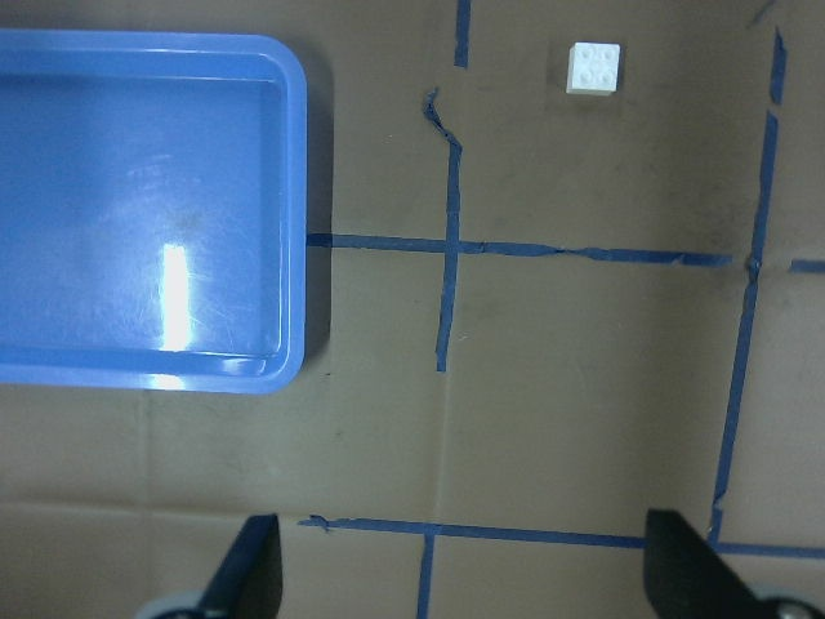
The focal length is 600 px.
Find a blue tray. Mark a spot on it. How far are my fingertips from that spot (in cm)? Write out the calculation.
Where the fingertips would meet: pixel (459, 525), depth ~ 16.0 cm
Blue tray: pixel (152, 147), depth ~ 46.7 cm
Forward = object depth - fingertip depth = 46.7 - 16.0 = 30.7 cm
Right of the fingertips ~ -21.6 cm
Down from the fingertips ~ -18.4 cm
Distance = sqrt(forward**2 + right**2 + down**2) = sqrt(30.7**2 + (-21.6)**2 + (-18.4)**2) = 41.8 cm
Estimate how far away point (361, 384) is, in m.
0.493
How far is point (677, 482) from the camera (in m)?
0.499
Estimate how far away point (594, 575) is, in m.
0.514
